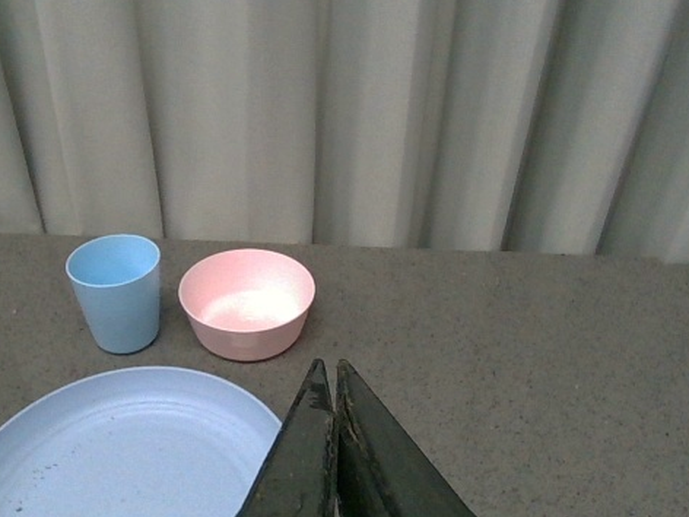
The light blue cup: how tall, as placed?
8 centimeters.

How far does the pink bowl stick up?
5 centimeters.

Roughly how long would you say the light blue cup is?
10 centimeters.

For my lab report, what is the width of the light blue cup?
7 centimeters.

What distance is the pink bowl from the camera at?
56 centimeters.

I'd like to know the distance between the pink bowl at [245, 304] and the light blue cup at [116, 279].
12 centimeters.

